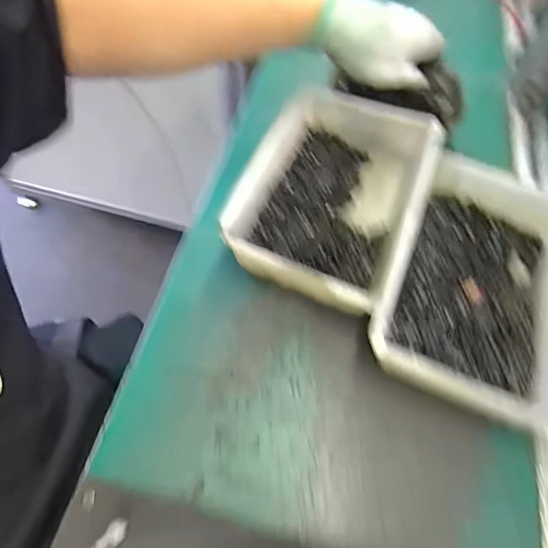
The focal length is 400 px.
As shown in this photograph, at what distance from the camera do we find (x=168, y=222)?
111.6 cm

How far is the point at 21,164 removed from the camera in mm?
1053

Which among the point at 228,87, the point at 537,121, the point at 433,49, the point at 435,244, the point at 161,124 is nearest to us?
the point at 435,244

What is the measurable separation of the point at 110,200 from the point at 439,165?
96.0 centimetres

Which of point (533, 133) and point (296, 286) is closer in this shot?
point (296, 286)

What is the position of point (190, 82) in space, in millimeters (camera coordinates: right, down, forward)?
(-129, -294, 606)

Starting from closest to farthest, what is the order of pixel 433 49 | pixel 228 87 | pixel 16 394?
pixel 16 394
pixel 433 49
pixel 228 87

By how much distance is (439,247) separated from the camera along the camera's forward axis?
1.092ft

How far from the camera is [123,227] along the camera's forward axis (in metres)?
1.185

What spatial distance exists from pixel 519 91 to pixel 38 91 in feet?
1.515

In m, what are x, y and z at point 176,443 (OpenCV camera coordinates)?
(-0.069, 0.120, 0.278)

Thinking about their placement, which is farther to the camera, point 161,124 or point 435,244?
point 161,124

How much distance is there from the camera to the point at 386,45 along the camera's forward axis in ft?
1.192

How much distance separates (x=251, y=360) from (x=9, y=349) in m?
0.180

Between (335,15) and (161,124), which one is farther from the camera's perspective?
(161,124)

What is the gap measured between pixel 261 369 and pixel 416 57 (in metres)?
0.321

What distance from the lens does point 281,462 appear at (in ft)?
0.896

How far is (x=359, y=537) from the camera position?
0.250m

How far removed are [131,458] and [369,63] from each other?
394 millimetres

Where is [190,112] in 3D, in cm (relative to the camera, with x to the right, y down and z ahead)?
(-14.4, -28.0, 68.4)

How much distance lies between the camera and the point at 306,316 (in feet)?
1.061

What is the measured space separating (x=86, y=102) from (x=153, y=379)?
70.6cm

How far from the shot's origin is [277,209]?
351 millimetres
